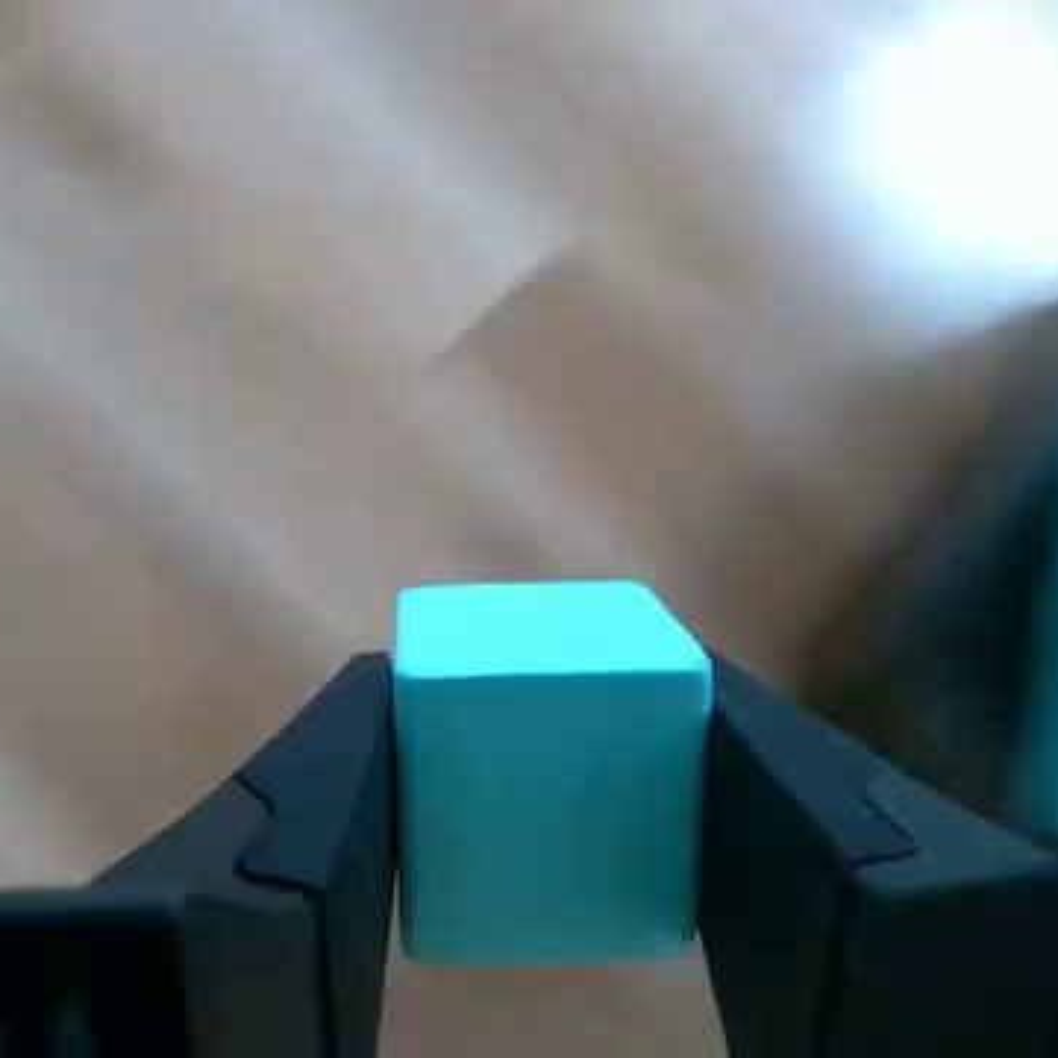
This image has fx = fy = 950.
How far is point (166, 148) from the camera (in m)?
0.170
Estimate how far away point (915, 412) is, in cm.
19.6
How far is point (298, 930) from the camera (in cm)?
6.2
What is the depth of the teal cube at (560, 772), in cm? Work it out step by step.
True span ≈ 2.8 cm
Opposite edges: (401, 772), (703, 772)
Span in pixels = 703 - 401 = 302 px
Depth = focal length × true span / span in pixels = 950 × 2.8 / 302 = 8.8 cm
